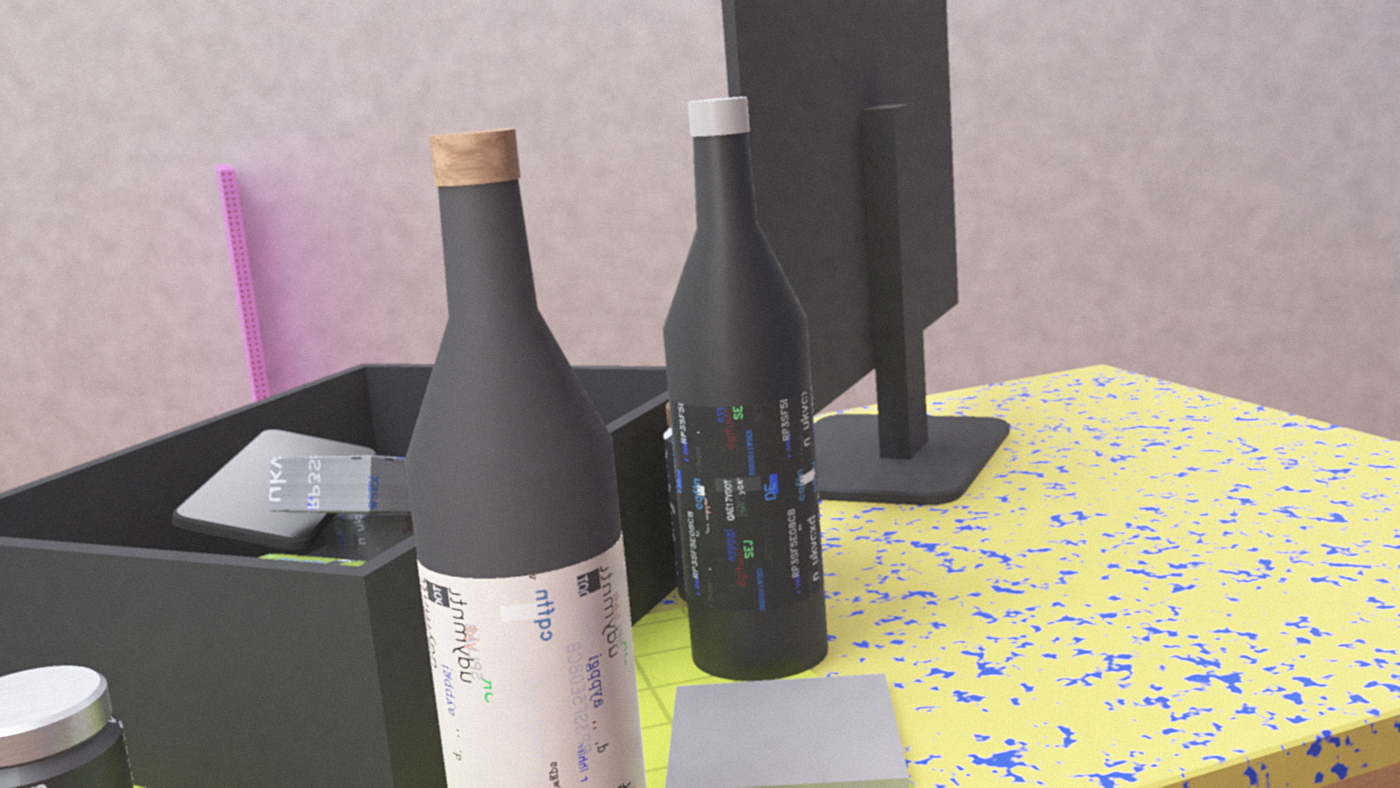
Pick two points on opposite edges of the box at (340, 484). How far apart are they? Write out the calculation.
Actual span: about 3.0 cm
Opposite edges: (340, 456), (340, 512)
Span in the image = 512 - 456 = 56 px
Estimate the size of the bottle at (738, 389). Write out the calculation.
Actual span: about 30.1 cm
Opposite edges: (719, 99), (759, 680)
Span in the image = sqrt((759 - 719)^2 + (680 - 99)^2) = 582 px
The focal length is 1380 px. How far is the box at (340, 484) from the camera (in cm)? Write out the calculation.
Depth = focal length * actual span / span in the image = 1380 * 3.0 / 56 = 73.9 cm
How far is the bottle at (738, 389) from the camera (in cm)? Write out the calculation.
Depth = focal length * actual span / span in the image = 1380 * 30.1 / 582 = 71.4 cm
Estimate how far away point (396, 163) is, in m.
3.812
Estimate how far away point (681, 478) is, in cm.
72.8
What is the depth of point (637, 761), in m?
0.524
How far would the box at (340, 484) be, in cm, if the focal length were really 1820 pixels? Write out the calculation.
Depth = focal length * actual span / span in the image = 1820 * 3.0 / 56 = 97.5 cm
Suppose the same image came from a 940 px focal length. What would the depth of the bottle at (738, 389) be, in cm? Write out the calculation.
Depth = focal length * actual span / span in the image = 940 * 30.1 / 582 = 48.6 cm
